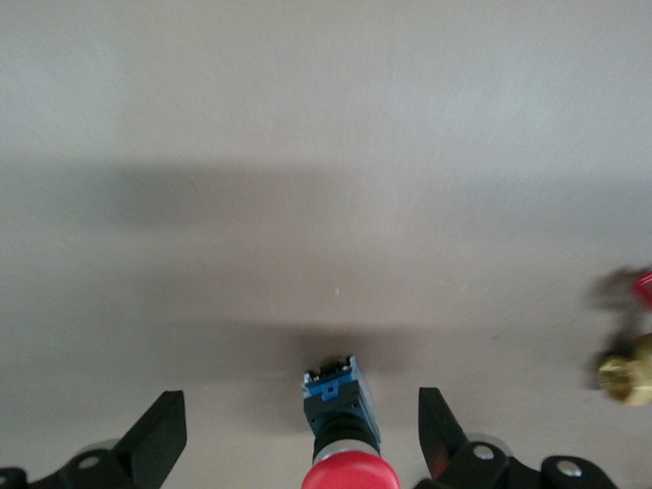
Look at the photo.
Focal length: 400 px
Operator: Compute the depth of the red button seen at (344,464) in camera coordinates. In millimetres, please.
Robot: Roughly 152 millimetres.
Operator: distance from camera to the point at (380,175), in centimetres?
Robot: Depth: 19.6 centimetres.
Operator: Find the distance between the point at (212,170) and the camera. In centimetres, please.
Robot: 19.2 centimetres or so.
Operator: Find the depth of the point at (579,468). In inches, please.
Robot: 3.7 inches, roughly.
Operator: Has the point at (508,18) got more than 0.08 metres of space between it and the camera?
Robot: yes
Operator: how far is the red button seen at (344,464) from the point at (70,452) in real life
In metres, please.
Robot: That's roughly 0.177 metres.
